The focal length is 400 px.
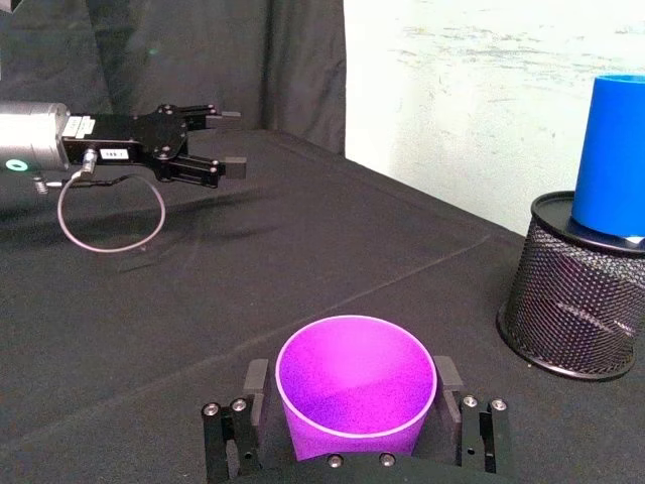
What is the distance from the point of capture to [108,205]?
0.498m

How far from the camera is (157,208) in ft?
1.606

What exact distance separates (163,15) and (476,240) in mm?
655

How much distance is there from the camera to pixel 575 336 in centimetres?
24.5

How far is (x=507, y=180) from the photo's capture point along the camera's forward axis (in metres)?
0.738

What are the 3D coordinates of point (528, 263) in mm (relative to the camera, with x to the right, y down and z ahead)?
(136, 14, 260)

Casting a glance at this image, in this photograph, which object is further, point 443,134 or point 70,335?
point 443,134

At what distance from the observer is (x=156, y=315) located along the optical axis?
1.023ft

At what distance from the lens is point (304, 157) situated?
683mm

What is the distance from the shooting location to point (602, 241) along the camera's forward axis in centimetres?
21.8

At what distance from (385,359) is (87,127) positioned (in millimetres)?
320

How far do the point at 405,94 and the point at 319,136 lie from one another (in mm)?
221

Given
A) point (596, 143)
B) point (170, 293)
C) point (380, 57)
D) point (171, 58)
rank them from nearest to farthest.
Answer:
1. point (596, 143)
2. point (170, 293)
3. point (171, 58)
4. point (380, 57)

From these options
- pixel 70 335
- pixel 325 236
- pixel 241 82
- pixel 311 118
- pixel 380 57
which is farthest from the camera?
pixel 380 57

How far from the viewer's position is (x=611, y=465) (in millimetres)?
207

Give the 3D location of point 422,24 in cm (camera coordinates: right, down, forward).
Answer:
(21.0, -45.2, 81.7)

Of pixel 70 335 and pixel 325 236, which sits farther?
pixel 325 236

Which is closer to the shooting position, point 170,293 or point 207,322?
point 207,322

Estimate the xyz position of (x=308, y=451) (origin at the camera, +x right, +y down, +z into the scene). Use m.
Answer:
(-0.005, 0.074, 0.139)

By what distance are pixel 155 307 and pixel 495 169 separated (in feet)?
2.177

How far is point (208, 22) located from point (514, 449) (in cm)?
79.8

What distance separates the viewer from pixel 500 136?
0.727 metres

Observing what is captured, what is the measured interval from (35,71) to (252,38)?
1.232 ft
